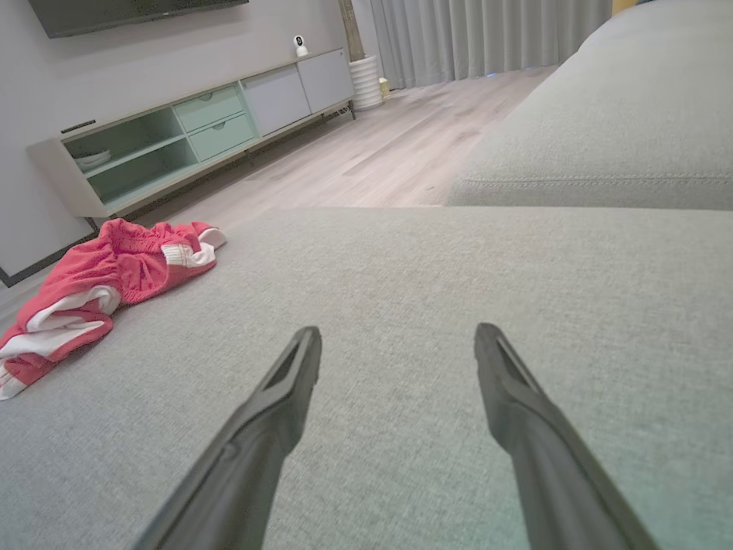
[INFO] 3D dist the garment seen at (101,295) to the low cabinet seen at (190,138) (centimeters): 203.6
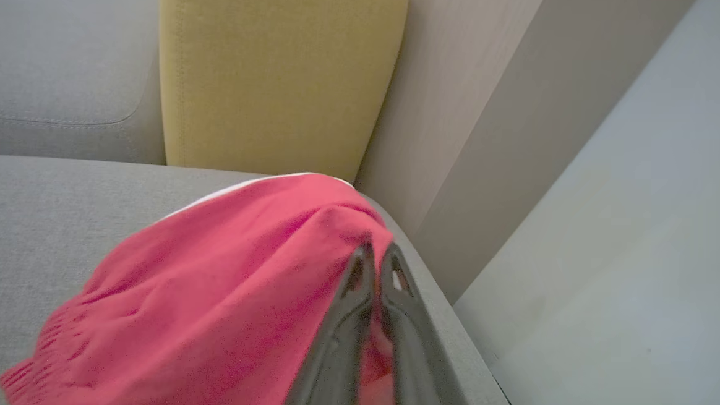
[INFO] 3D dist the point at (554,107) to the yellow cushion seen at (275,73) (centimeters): 34.3
